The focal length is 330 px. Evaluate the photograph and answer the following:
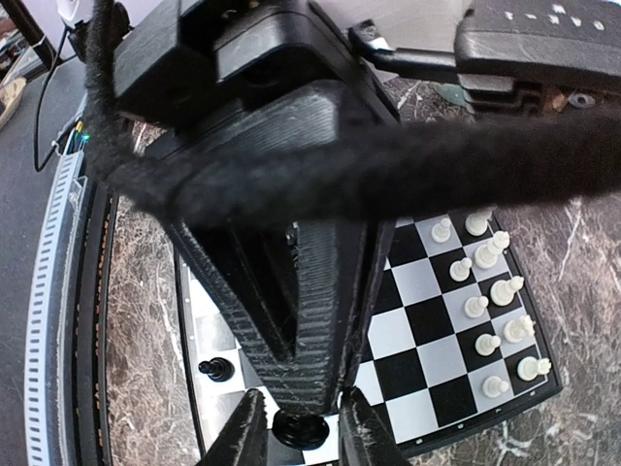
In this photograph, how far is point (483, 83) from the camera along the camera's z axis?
0.205 ft

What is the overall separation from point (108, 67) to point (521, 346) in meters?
0.287

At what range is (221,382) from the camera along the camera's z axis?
226 mm

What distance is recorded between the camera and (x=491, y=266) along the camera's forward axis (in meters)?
0.236

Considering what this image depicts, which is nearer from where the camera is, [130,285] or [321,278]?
[321,278]

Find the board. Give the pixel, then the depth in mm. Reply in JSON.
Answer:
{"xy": [427, 360], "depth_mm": 215}

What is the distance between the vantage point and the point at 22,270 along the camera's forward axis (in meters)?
0.313

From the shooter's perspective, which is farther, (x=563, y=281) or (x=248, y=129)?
(x=563, y=281)

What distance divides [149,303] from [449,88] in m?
0.379

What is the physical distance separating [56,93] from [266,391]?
64.1 centimetres

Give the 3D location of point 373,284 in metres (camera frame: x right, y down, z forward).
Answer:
(0.019, 0.014, 0.088)

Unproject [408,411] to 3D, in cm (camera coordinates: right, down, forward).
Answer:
(7.4, 12.4, 20.2)

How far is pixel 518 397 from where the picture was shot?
0.190 meters

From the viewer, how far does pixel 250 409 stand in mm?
78

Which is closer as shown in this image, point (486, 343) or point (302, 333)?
point (302, 333)

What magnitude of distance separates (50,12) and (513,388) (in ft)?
2.893

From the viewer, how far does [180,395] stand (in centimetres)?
24.0

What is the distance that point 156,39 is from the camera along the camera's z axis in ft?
0.199

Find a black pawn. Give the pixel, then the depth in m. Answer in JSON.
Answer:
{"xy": [215, 369], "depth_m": 0.216}
